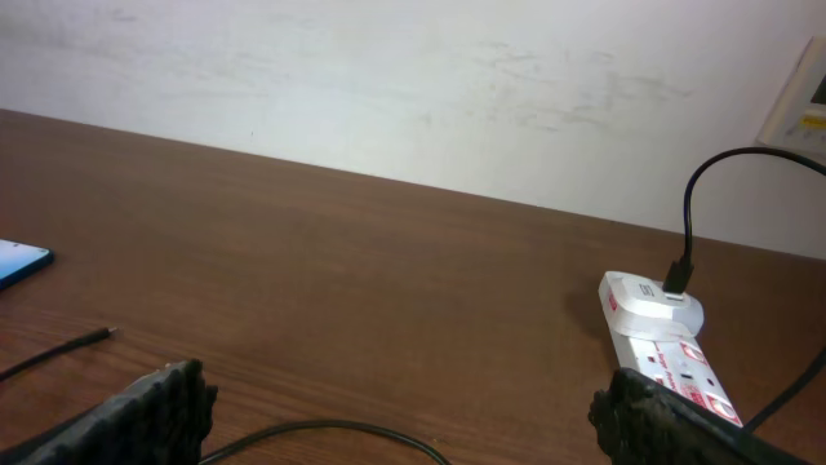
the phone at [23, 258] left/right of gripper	Left.
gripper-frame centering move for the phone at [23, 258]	Left: 0.34 metres; down: 0.10 metres.
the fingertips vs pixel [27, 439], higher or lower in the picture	Higher.
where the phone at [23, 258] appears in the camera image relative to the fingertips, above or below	Above.
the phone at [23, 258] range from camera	0.37 metres.
